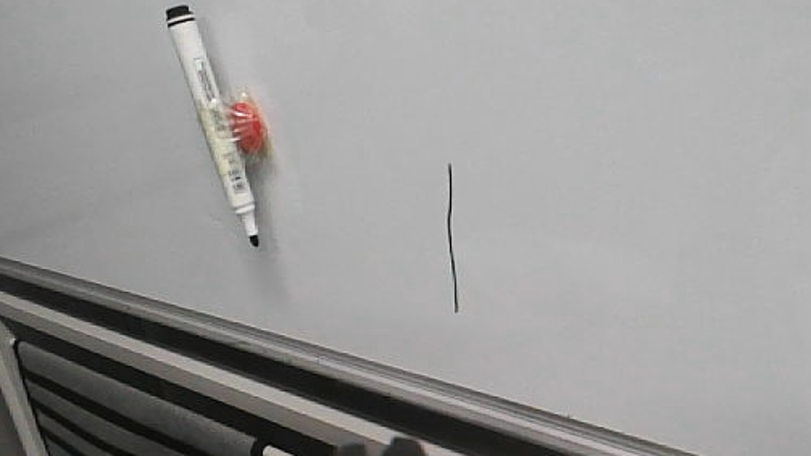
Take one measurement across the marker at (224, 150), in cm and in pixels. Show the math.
Real span ≈ 13.7 cm
Endpoints: (176, 6), (257, 246)
Span in pixels = √((257 - 176)² + (246 - 6)²) = 253 px
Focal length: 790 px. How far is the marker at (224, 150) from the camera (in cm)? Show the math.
Depth = focal length · real span / span in pixels = 790 · 13.7 / 253 = 42.8 cm
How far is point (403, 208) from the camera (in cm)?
40.1
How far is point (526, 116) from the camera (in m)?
0.336
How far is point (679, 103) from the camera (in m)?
0.293
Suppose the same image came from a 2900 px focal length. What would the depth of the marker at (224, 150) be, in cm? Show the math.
Depth = focal length · real span / span in pixels = 2900 · 13.7 / 253 = 157.0 cm
